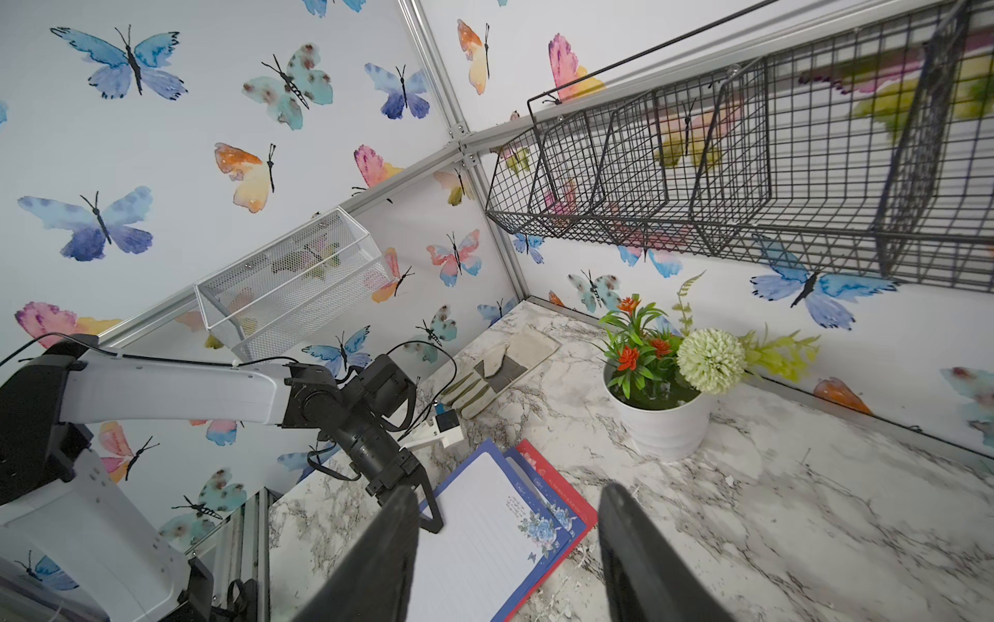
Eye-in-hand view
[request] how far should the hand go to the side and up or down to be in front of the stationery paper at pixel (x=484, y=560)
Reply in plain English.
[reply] The horizontal and vertical correction to target the stationery paper at pixel (x=484, y=560) is 0.021 m left and 0.379 m down.
